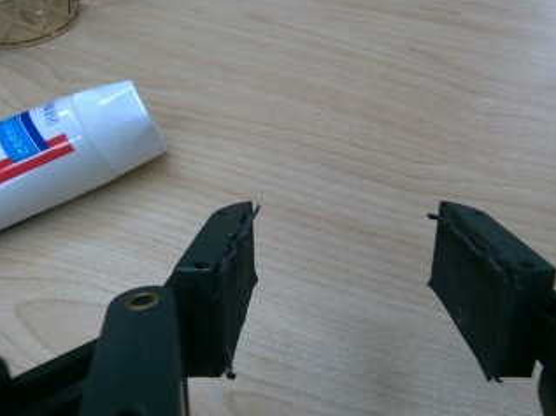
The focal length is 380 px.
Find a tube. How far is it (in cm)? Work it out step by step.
Pixel: (25, 164)
Endpoints: (18, 115), (56, 203)
Span in pixels = sqrt((56 - 18)**2 + (203 - 115)**2) = 96 px
Physical span ~ 3.8 cm
Depth = focal length * physical span / span in pixels = 380 * 3.8 / 96 = 15.0 cm
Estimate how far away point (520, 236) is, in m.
0.166
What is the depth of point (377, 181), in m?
0.183
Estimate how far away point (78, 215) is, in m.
0.170
